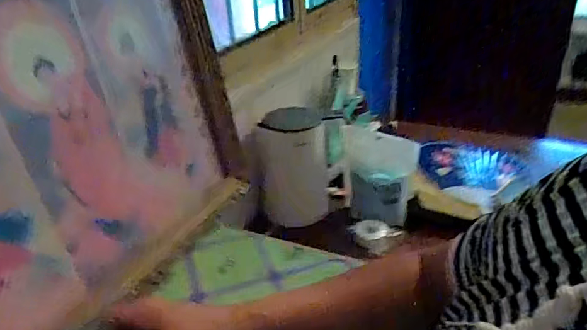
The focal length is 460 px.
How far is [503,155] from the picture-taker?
117.9 cm

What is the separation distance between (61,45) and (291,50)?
0.67 metres

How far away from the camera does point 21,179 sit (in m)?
0.49

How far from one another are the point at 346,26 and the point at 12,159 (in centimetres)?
114.8

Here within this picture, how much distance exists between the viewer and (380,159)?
42.97 inches

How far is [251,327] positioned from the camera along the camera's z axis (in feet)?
1.22

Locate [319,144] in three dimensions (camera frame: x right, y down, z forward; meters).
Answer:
(0.055, -0.044, 1.001)

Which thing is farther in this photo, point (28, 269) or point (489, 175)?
point (489, 175)

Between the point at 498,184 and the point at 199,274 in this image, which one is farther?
the point at 498,184

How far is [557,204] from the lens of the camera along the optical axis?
26.1 centimetres

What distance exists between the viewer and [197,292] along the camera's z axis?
0.61 m

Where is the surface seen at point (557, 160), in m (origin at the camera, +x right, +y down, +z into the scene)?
(0.650, -0.010, 1.137)

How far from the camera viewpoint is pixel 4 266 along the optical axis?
0.47 metres

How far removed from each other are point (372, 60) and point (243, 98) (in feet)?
2.75

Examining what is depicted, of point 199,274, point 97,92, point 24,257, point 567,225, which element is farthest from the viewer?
point 199,274

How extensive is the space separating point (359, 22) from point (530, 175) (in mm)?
763

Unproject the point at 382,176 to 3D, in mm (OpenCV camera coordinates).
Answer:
(188, 25, 973)

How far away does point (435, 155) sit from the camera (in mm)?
1143

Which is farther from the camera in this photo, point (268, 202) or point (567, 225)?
point (268, 202)

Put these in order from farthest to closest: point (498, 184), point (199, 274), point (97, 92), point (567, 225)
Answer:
point (498, 184), point (199, 274), point (97, 92), point (567, 225)

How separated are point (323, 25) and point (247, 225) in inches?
24.22

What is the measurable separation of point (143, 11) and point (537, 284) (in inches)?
24.39

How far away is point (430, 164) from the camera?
1.12 meters
